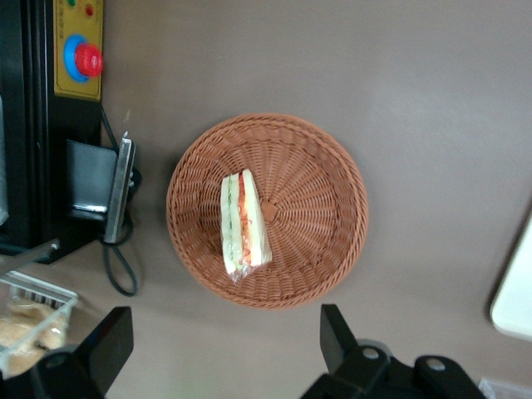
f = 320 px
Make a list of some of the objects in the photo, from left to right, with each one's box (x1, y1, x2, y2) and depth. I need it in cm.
1. white plastic basket: [0, 271, 77, 378]; 56.3 cm
2. black machine: [0, 0, 103, 263]; 39.1 cm
3. wrapped bread: [0, 298, 67, 377]; 56.1 cm
4. brown wicker basket: [167, 114, 368, 309]; 49.4 cm
5. wrapped sandwich: [220, 170, 272, 282]; 41.9 cm

